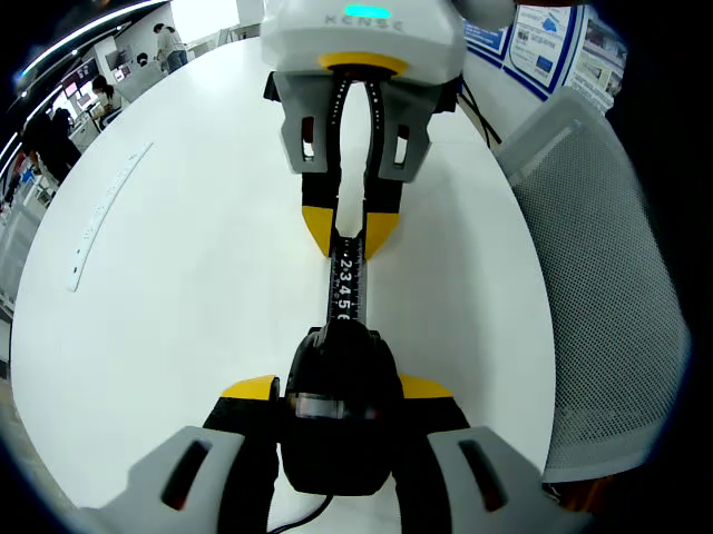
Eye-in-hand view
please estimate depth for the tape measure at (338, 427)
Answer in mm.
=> Somewhere near 64 mm.
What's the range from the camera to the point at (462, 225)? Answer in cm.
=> Its depth is about 20.2 cm.
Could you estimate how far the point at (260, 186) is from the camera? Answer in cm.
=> 21.2 cm.
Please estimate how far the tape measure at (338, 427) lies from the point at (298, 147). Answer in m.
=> approx 0.139 m
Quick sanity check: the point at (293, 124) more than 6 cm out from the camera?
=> yes
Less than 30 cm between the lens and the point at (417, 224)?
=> yes
